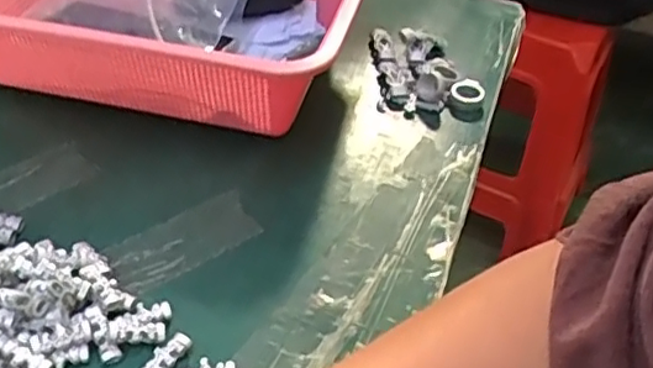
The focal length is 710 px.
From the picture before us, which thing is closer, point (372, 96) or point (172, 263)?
point (172, 263)

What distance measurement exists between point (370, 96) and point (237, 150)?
11.8cm

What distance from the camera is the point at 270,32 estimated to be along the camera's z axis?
563 mm

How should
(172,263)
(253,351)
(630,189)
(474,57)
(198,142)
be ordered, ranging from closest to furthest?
(630,189), (253,351), (172,263), (198,142), (474,57)

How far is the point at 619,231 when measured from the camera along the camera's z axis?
12.97 inches

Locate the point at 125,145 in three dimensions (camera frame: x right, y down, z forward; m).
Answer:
(-0.141, -0.027, 0.486)

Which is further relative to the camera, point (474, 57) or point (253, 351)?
point (474, 57)

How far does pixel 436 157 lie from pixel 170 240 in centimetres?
19.4

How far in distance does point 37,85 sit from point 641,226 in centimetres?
40.6

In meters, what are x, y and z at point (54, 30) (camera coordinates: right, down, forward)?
(-0.178, -0.100, 0.448)

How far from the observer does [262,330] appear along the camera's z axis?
383 mm

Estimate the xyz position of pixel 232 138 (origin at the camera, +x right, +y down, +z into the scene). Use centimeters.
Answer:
(-6.8, -3.3, 50.8)

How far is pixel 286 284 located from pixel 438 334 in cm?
11.4

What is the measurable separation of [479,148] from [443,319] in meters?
0.21

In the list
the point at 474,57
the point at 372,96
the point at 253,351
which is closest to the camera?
the point at 253,351

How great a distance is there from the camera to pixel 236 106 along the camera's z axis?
0.48 metres

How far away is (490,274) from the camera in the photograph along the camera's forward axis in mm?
355

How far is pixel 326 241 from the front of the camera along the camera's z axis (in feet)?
1.44

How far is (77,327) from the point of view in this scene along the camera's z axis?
0.35m

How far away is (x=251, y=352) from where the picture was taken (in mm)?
371

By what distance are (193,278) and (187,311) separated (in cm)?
2.6

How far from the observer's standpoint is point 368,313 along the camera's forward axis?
15.67 inches
